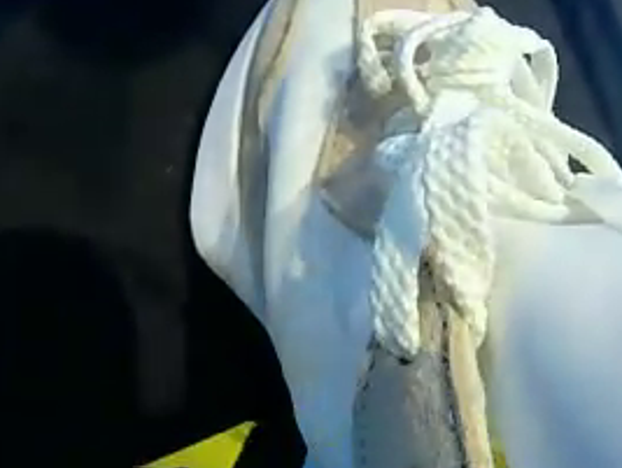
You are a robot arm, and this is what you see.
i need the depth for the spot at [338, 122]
Somewhere near 99mm.
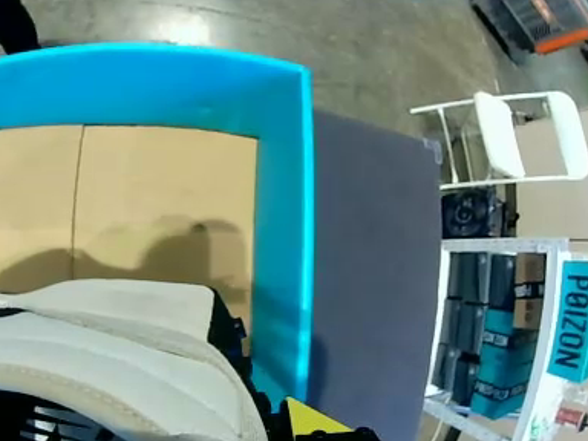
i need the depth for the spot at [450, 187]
Somewhere near 1488mm.
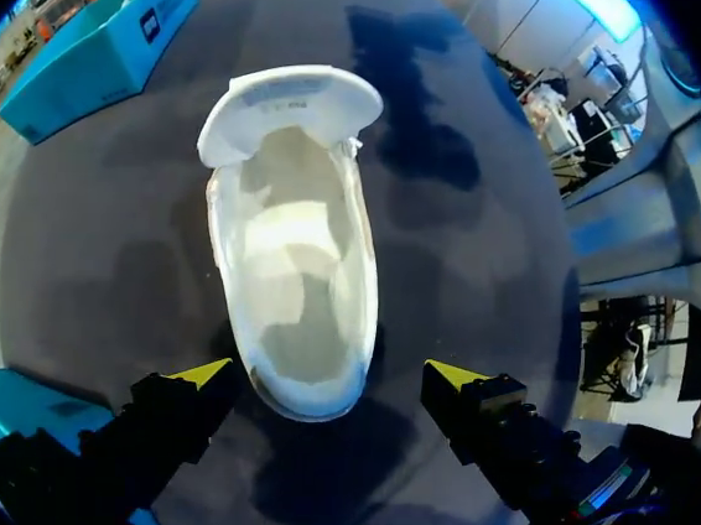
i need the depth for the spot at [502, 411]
Somewhere near 58mm.
